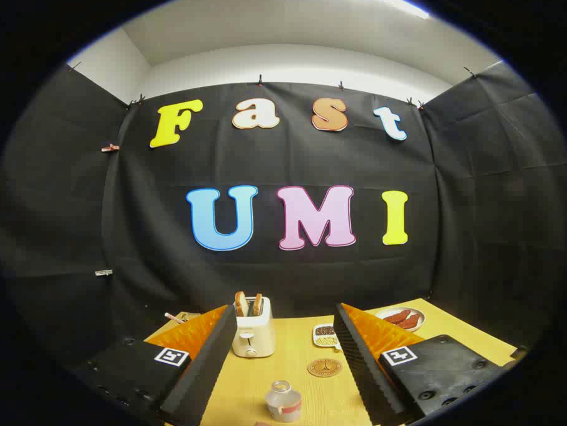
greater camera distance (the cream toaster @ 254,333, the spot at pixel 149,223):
the spot at pixel 149,223
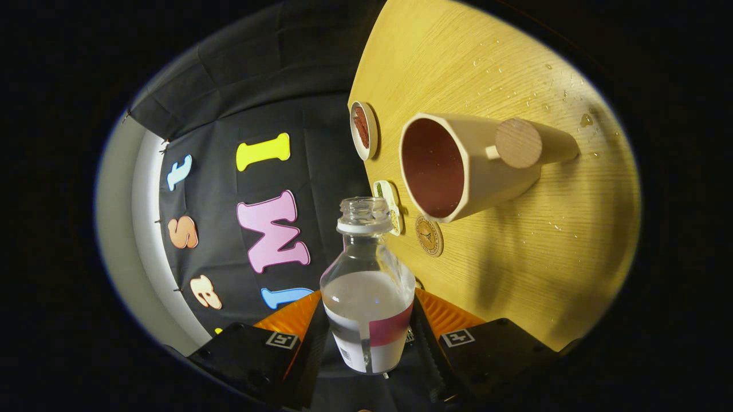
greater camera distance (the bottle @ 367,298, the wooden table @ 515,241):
the wooden table
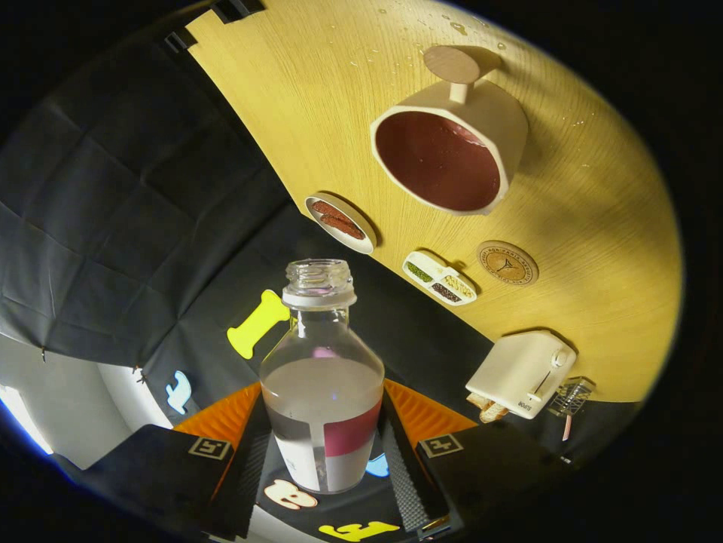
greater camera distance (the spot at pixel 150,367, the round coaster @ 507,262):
the spot at pixel 150,367
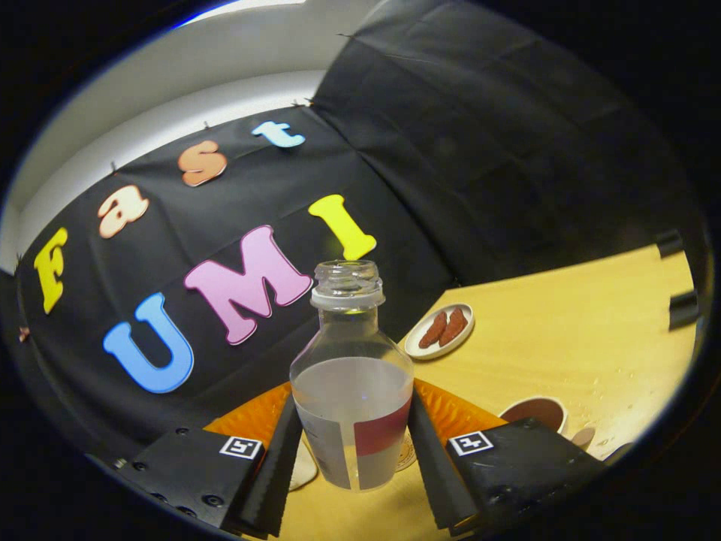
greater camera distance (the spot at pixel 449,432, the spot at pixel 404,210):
the spot at pixel 404,210
